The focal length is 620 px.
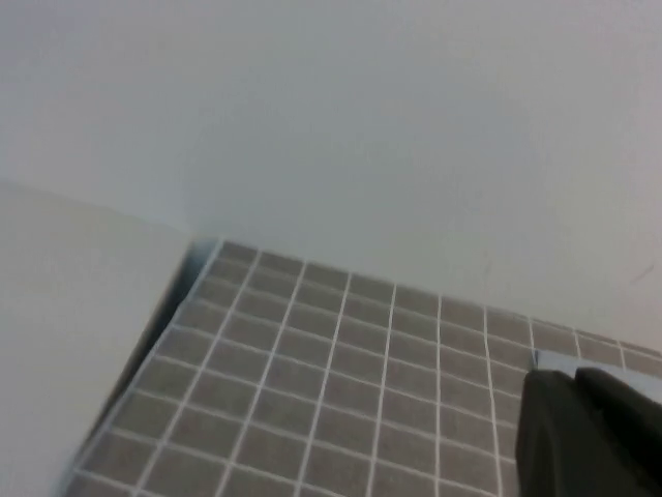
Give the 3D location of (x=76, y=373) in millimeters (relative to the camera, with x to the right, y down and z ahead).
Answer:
(-196, 90, 491)

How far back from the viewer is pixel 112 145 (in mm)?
645

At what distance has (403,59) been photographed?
553 mm

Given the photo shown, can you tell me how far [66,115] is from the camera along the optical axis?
2.069 feet

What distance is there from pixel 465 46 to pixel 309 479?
37.7cm

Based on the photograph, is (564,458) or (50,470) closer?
(564,458)

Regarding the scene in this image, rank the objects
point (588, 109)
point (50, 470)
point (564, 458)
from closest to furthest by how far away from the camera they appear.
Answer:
point (564, 458) < point (50, 470) < point (588, 109)

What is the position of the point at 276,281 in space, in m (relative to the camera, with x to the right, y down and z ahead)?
(-0.054, 0.025, 0.665)

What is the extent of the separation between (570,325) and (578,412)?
663mm

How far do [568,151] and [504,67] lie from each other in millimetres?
105

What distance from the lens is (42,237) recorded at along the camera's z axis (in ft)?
2.079

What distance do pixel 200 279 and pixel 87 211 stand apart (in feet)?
0.542

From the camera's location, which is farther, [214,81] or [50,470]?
[214,81]

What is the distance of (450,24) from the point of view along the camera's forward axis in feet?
1.741

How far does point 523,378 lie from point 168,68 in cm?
45.3

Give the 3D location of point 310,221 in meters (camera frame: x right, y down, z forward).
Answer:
(-0.018, -0.039, 0.670)

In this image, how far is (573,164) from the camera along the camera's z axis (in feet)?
1.944

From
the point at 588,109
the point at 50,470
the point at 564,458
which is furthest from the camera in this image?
the point at 588,109

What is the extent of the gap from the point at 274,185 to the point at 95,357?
24.8 centimetres

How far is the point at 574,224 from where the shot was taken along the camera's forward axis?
63.1cm

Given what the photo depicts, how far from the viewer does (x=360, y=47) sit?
55.1 cm

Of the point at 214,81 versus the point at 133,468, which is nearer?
the point at 133,468

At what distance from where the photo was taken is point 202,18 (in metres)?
0.554
